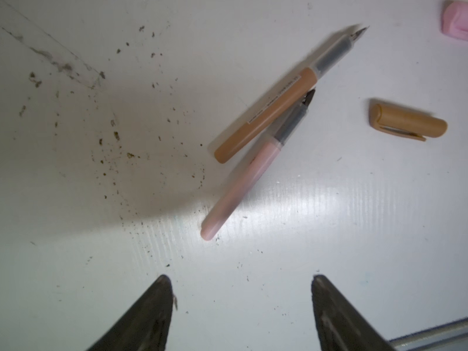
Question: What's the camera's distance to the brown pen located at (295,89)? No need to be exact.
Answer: About 5 inches.

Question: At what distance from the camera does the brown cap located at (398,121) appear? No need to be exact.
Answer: About 5 inches.

